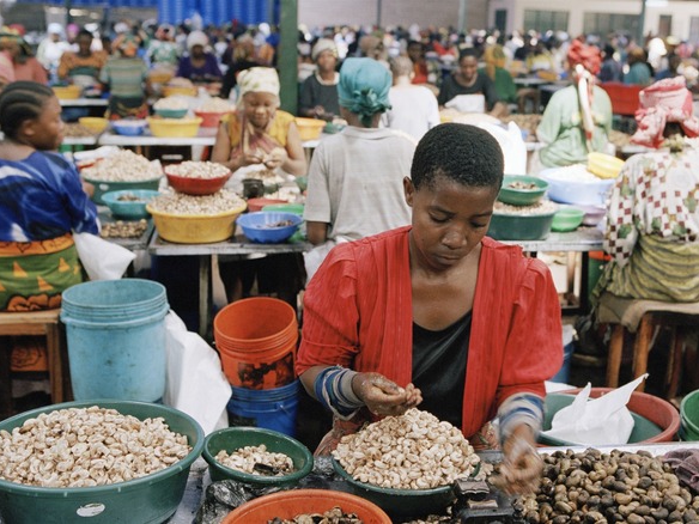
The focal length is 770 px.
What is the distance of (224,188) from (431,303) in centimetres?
330

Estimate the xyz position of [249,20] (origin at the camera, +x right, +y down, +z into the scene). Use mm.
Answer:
(-3667, -8878, 28687)

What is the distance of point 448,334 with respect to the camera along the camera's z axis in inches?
82.3

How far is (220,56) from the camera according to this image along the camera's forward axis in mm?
17225

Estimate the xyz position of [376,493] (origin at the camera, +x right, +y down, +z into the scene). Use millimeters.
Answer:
(63, 539, 1800)

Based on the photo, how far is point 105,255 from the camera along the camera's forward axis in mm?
3986

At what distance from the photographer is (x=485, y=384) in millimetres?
2113

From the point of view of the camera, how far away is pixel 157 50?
13857 millimetres

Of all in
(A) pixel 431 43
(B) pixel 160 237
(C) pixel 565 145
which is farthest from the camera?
(A) pixel 431 43

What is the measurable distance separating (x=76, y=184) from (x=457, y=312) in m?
2.44

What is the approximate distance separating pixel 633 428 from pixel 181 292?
312 cm

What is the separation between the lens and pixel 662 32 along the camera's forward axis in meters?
33.4

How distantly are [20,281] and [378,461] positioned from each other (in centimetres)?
265

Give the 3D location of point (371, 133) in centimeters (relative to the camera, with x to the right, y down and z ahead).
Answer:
(12, -67, 400)

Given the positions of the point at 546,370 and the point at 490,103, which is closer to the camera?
the point at 546,370

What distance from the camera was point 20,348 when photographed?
4.11m

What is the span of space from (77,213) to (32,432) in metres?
2.13

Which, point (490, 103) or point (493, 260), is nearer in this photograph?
point (493, 260)

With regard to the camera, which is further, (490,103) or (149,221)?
(490,103)

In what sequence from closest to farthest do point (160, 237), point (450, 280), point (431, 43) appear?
point (450, 280) → point (160, 237) → point (431, 43)

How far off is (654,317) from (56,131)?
336 cm

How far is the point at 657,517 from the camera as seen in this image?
1.94 meters

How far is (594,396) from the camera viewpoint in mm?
3526
